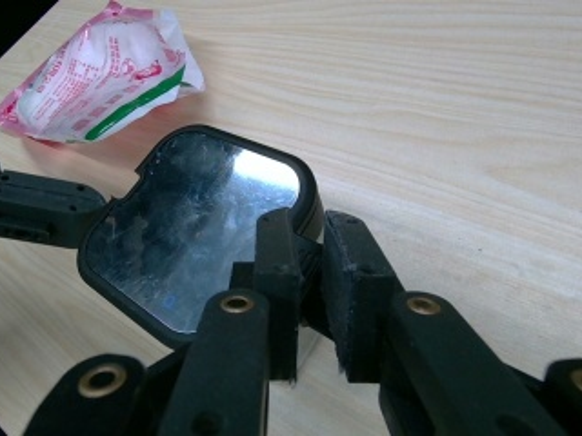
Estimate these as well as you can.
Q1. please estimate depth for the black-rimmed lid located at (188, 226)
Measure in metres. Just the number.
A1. 0.119

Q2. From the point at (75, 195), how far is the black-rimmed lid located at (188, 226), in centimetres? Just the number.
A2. 7.0

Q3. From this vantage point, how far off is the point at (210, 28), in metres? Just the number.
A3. 0.338

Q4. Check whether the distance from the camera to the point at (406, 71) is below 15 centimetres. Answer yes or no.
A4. No.

